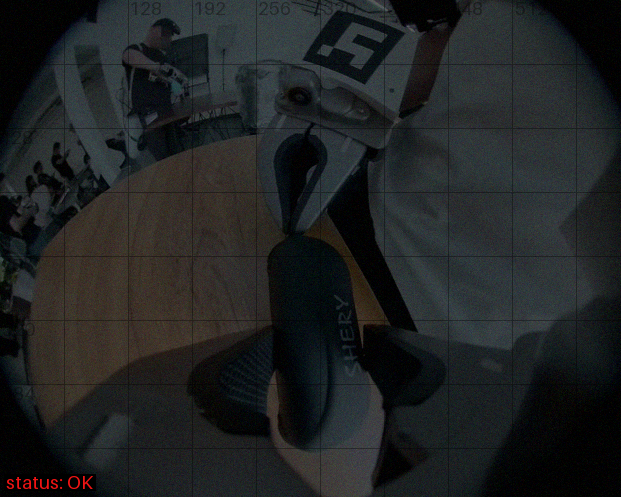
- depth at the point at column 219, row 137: 1465 mm
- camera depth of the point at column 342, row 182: 113 mm
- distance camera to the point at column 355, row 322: 92 mm
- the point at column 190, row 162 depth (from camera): 222 mm
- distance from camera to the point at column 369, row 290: 168 mm
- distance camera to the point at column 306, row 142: 113 mm
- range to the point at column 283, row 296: 97 mm
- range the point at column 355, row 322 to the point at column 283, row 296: 52 mm
